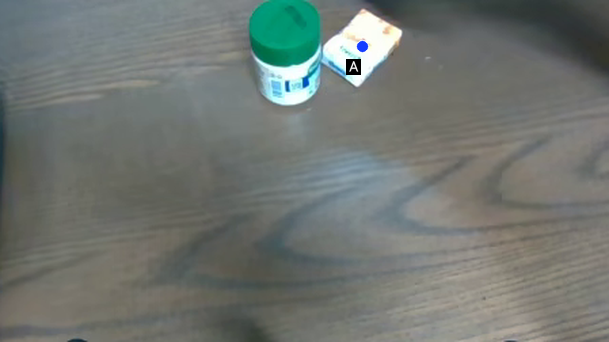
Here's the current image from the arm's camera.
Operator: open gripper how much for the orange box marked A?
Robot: ~75 millimeters.
